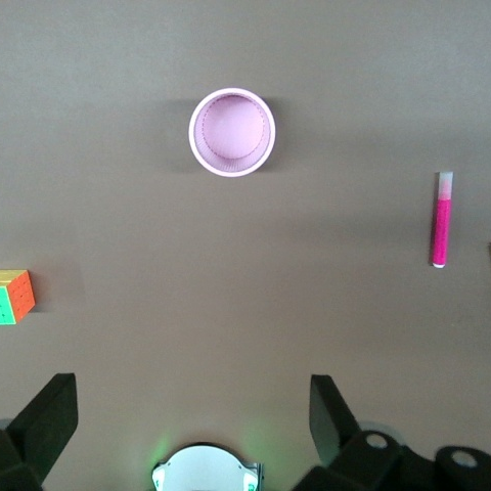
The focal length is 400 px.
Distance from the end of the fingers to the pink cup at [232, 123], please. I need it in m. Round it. About 0.40 meters.
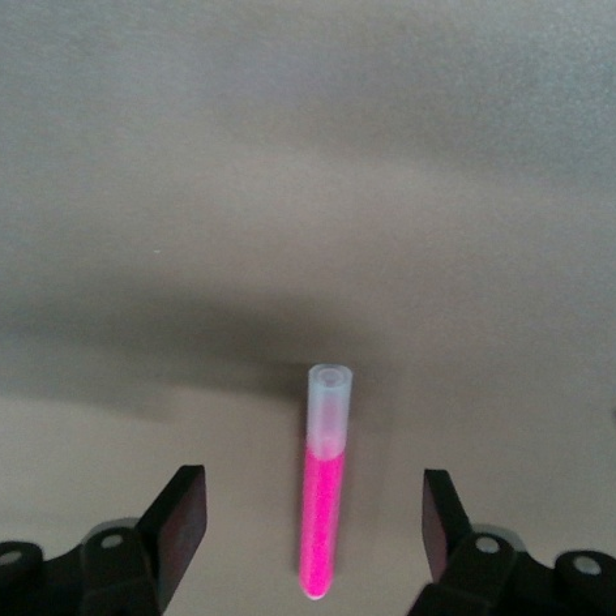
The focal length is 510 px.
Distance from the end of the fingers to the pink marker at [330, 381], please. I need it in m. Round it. About 0.04 meters.
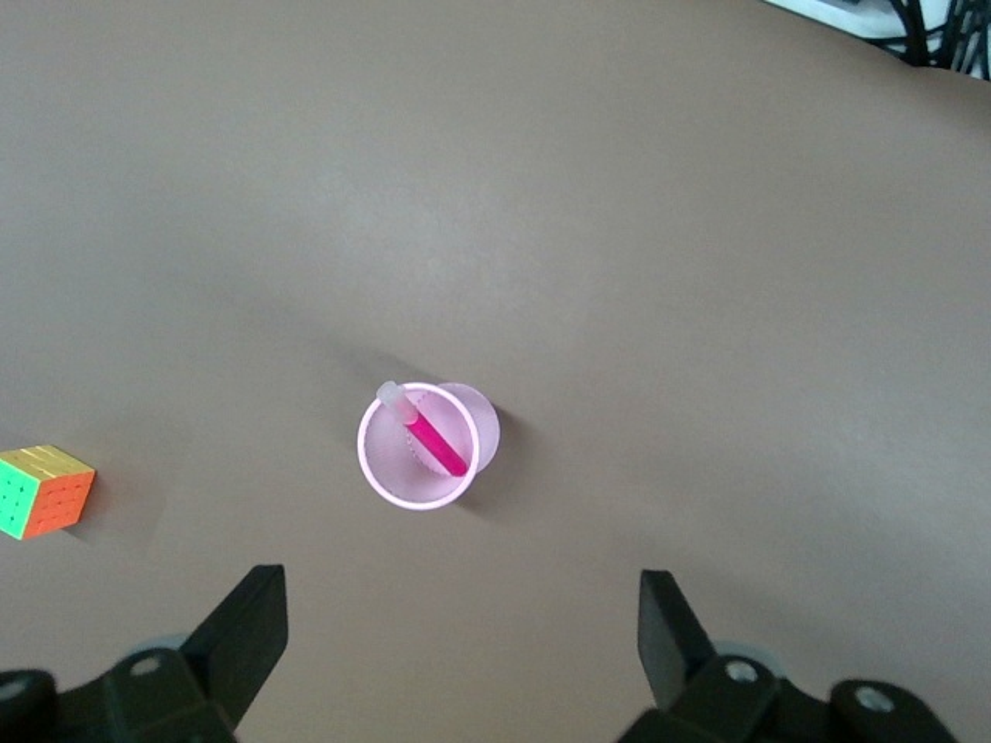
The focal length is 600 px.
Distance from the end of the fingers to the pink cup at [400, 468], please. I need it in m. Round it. About 0.32 meters.
